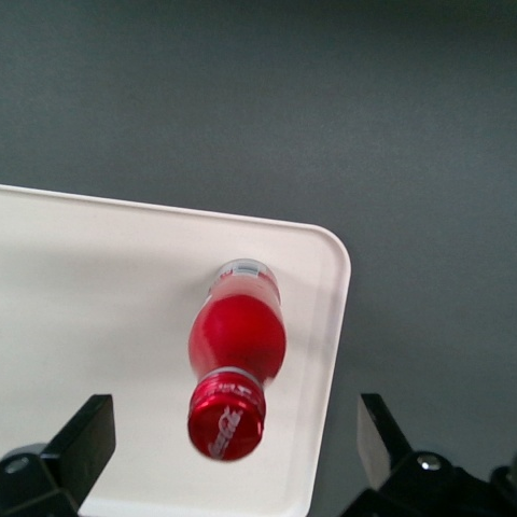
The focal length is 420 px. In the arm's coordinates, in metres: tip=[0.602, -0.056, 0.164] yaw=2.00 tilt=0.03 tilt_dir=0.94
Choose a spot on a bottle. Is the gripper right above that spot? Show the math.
Bottle: at (234, 343)
Going straight down, the gripper lands at: (232, 401)
Gap right in the picture ≈ 0.000 m
Gap up in the picture ≈ 0.013 m
Picture right, in the arm's axes = (cos(yaw), sin(yaw)) = (cos(2.00), sin(2.00)) = (-0.416, 0.909)
Picture up, in the arm's axes = (-sin(yaw), cos(yaw)) = (-0.909, -0.416)
Move = gap right × picture right + gap up × picture up = 0.000 × (-0.416, 0.909) + 0.013 × (-0.909, -0.416) = (-0.012, -0.005) m
Goal = tip + move = (0.602, -0.056) + (-0.012, -0.005) = (0.590, -0.061) m
Distance to move = √((-0.012)² + (-0.005)²) = 0.013 m
Lined up (within 0.02 m)? 0.013 < 0.02, so yes
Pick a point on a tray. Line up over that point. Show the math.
Tray: at (38, 280)
Going straight down, the gripper lands at: (232, 401)
Gap right in the picture ≈ -0.160 m
Gap up in the picture ≈ 0.013 m
Picture right, in the arm's axes = (cos(yaw), sin(yaw)) = (cos(2.00), sin(2.00)) = (-0.416, 0.909)
Picture up, in the arm's axes = (-sin(yaw), cos(yaw)) = (-0.909, -0.416)
Move = gap right × picture right + gap up × picture up = -0.160 × (-0.416, 0.909) + 0.013 × (-0.909, -0.416) = (0.055, -0.151) m
Goal = tip + move = (0.602, -0.056) + (0.055, -0.151) = (0.657, -0.207) m
Distance to move = √(0.055² + (-0.151)²) = 0.161 m
Already lined up (within 0.02 m)? 0.161 ≥ 0.02, so no
